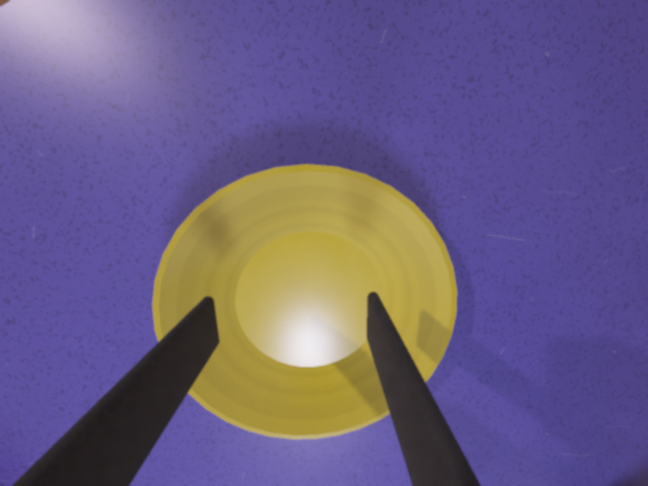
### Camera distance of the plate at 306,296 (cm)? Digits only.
14.6

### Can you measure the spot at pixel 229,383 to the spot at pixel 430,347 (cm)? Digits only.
11.8

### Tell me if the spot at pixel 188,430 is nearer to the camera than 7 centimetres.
No.

